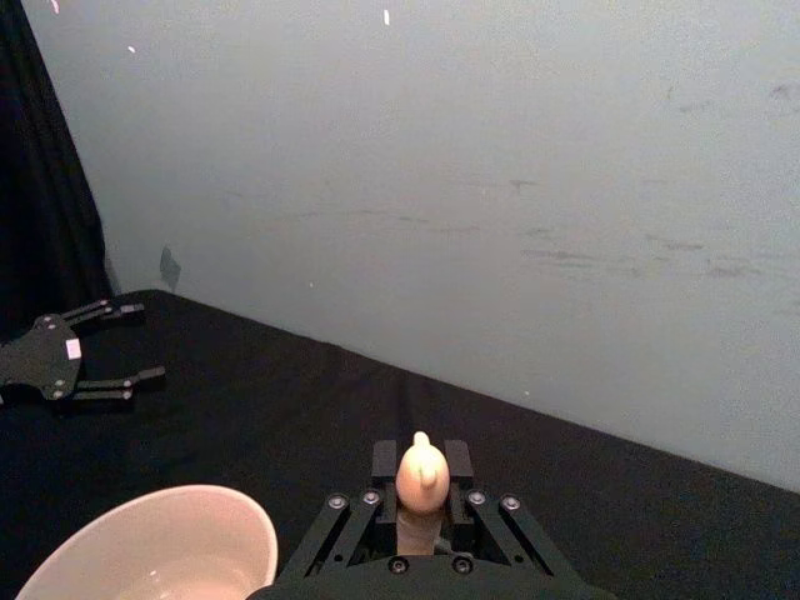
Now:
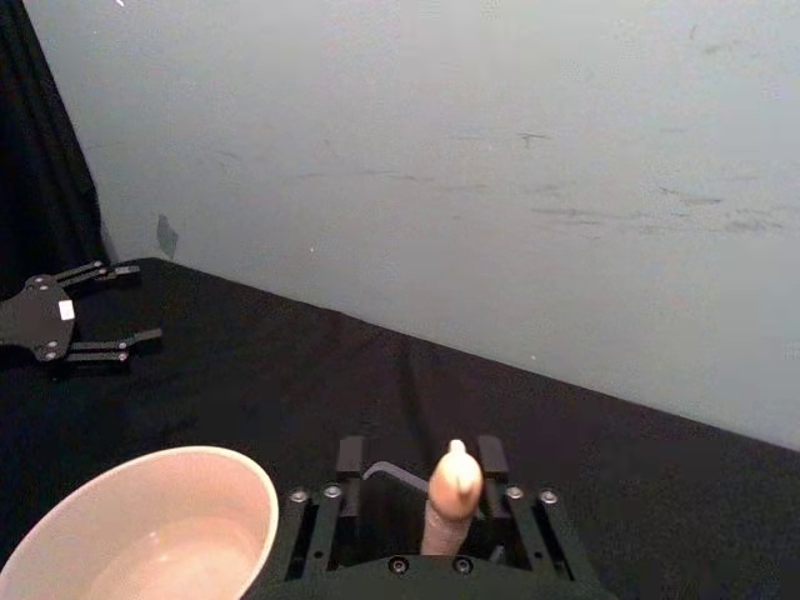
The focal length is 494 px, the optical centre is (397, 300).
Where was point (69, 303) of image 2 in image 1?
[76, 341]
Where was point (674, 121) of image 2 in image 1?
[655, 173]
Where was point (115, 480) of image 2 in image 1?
[119, 520]
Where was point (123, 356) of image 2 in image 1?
[127, 394]
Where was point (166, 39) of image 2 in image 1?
[174, 83]
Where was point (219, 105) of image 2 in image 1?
[223, 146]
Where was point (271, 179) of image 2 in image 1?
[273, 216]
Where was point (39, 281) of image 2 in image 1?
[47, 320]
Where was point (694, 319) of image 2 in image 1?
[680, 358]
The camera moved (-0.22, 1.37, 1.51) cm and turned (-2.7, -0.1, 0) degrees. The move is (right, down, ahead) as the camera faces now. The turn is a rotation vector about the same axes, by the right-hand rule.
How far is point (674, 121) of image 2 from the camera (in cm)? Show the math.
Same point in image 1: (655, 173)
Lens distortion: small
Without the rotation = (655, 173) rotated by (2.7, 0.1, 0) degrees = (660, 148)
Disparity in y = 148 − 121 = 27 px
Pixels from centre = 148 − 300 = -152 px
Depth = (focal length × move down − pixels from centre × move ahead) / disparity = (494 × 1.37 − (-152) × 1.51) / 27 = (676.78 − (-229.52)) / 27 = 906.3 / 27 = 33.6 cm
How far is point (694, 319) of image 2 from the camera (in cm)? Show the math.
Same point in image 1: (680, 358)
Lens distortion: small
Without the rotation = (680, 358) rotated by (2.7, 0.1, 0) degrees = (680, 335)
Disparity in y = 335 − 319 = 16 px
Pixels from centre = 335 − 300 = 35 px
Depth = (focal length × move down − pixels from centre × move ahead) / disparity = (494 × 1.37 − 35 × 1.51) / 16 = (676.78 − 52.85) / 16 = 623.93 / 16 = 39.0 cm
